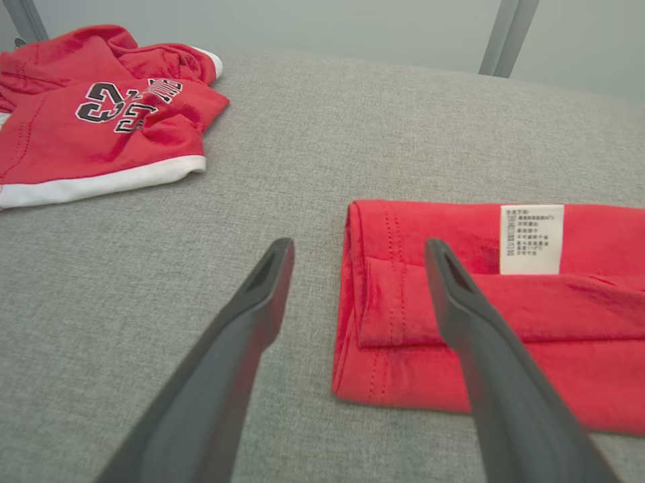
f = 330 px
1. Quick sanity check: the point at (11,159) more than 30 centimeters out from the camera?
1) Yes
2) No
2
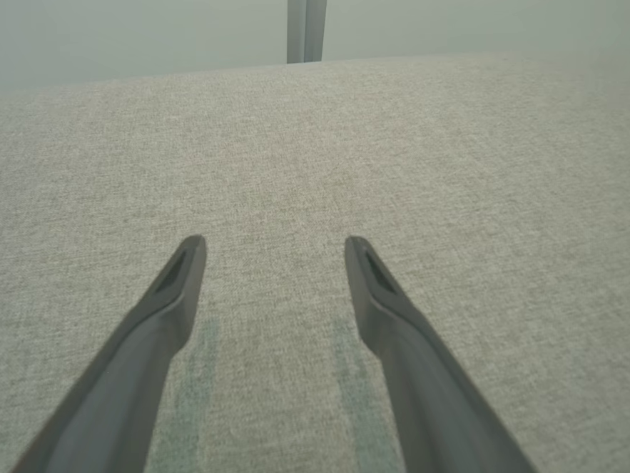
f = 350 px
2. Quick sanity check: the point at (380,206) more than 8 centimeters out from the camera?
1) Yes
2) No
1
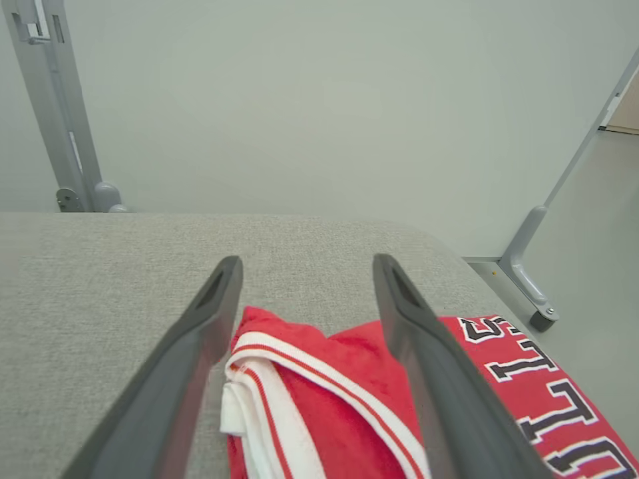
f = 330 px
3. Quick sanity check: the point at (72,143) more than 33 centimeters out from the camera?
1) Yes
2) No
1
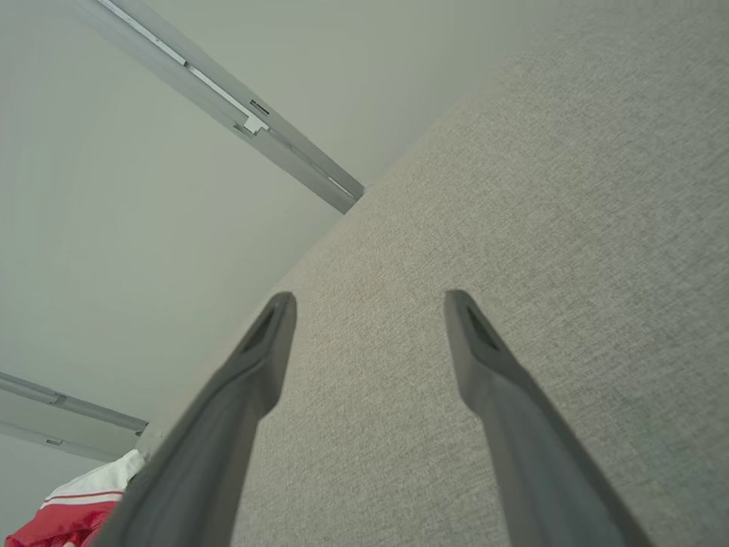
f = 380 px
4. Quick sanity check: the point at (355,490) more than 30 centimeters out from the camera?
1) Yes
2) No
2
